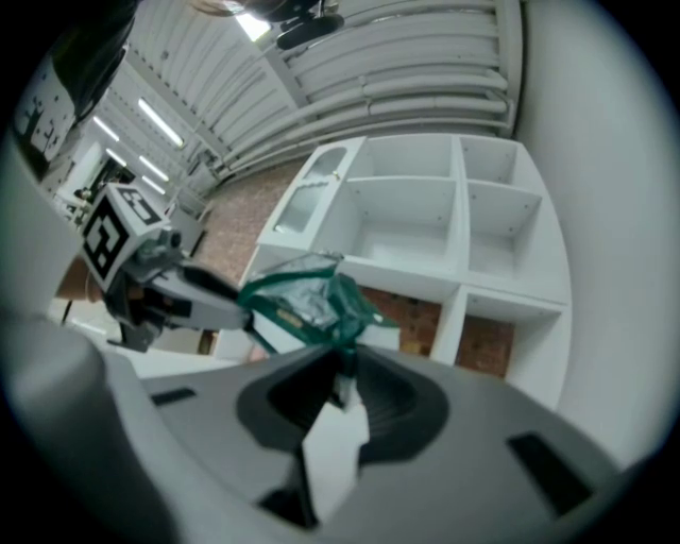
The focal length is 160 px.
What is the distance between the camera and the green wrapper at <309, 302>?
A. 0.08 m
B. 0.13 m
B. 0.13 m

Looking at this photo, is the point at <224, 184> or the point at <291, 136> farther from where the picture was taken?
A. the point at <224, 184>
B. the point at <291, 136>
A. the point at <224, 184>

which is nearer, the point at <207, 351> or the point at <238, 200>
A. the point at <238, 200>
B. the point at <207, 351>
B. the point at <207, 351>

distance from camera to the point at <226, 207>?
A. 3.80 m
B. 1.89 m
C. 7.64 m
B. 1.89 m

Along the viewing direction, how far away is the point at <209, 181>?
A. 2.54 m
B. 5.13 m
A. 2.54 m

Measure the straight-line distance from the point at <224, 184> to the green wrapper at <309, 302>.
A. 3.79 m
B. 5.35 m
A. 3.79 m

